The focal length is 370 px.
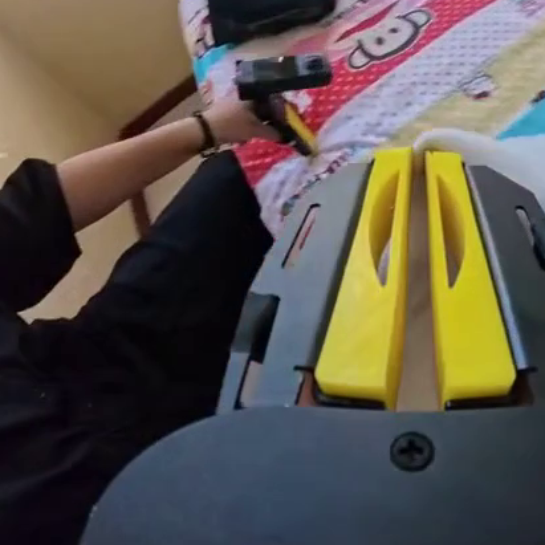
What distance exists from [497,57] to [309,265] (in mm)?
600

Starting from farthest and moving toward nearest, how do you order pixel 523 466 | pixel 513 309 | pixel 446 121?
pixel 446 121
pixel 513 309
pixel 523 466

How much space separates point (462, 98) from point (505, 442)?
56.3 centimetres

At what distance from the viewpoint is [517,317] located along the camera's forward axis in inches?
2.46

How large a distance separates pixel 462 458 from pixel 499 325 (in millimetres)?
29

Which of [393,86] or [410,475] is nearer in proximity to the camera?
[410,475]

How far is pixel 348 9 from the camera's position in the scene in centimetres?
62.5

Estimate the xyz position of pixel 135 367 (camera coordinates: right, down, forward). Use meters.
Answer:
(-0.205, 0.144, 0.557)

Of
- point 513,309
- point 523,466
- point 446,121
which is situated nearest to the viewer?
point 523,466

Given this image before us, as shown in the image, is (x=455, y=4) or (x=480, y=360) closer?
(x=480, y=360)

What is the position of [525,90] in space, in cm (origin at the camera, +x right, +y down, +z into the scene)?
(37.4, -26.5, 41.9)

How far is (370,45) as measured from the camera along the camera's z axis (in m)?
0.57

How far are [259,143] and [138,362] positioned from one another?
39.5 centimetres

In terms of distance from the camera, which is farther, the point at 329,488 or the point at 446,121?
the point at 446,121

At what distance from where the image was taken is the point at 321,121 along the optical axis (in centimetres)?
56.4

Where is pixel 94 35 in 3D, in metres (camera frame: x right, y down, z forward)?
(-0.784, -0.840, 1.254)

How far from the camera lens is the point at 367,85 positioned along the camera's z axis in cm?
54.5

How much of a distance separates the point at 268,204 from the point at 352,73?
10.60 inches

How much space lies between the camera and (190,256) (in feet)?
2.04

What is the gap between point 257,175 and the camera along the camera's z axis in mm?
611

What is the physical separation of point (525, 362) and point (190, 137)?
0.52m

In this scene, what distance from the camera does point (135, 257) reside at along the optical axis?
0.65 m

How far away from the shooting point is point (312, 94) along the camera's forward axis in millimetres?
589
